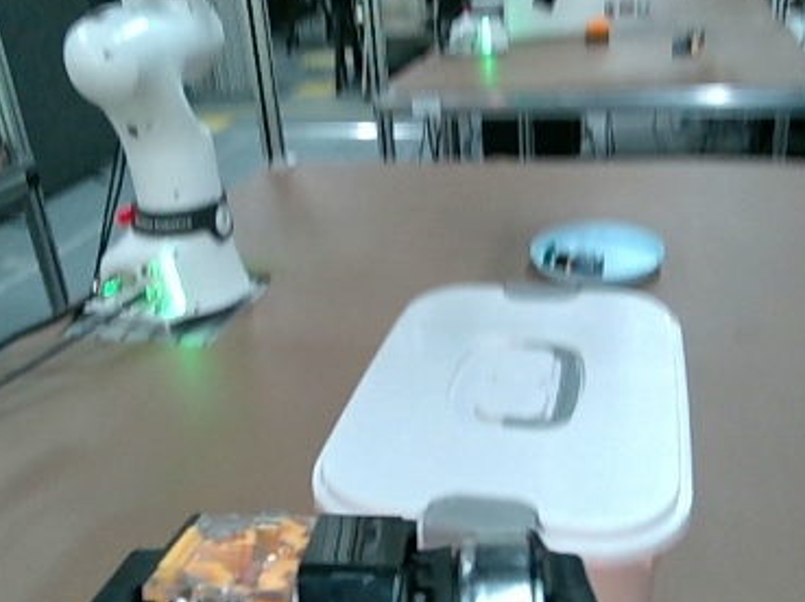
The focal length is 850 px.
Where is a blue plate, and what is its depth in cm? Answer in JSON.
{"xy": [592, 249], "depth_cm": 119.3}
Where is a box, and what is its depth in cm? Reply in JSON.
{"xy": [537, 395], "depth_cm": 60.4}
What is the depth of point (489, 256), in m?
1.241
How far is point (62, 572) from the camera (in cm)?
69.0
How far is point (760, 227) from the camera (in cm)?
126.6
